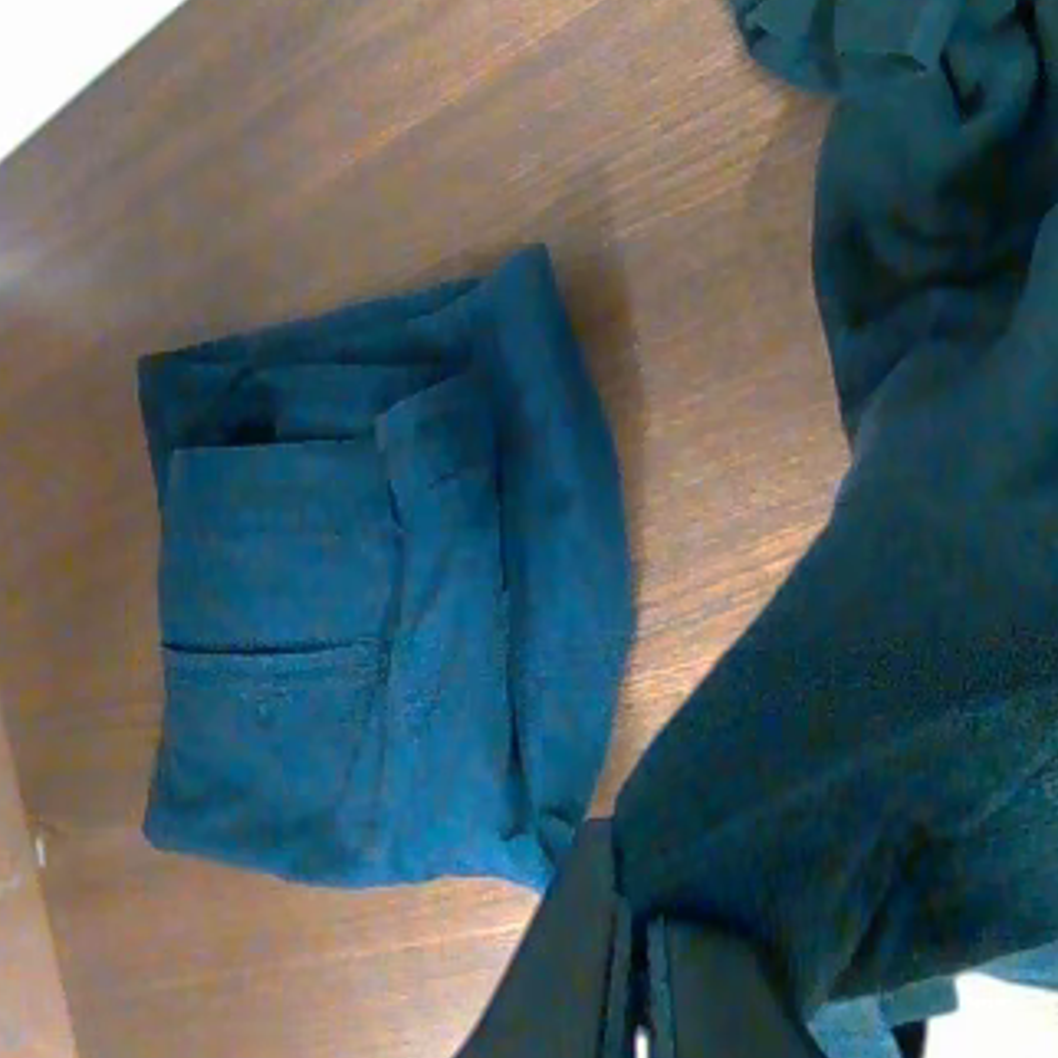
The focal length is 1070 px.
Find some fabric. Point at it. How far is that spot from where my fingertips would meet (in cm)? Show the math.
Where the fingertips would meet: pixel (644, 873), depth ≈ 9.5 cm
Fabric: pixel (399, 619), depth ≈ 44.8 cm
Forward = object depth - fingertip depth = 44.8 - 9.5 = 35.3 cm
Right of the fingertips ≈ -10.6 cm
Down from the fingertips ≈ 1.8 cm
Straight-line distance = √(forward² + right² + down²) = √(35.3² + (-10.6)² + 1.8²) = 36.9 cm
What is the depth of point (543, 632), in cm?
43.2
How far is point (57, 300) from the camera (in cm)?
64.4
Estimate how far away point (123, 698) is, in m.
0.621
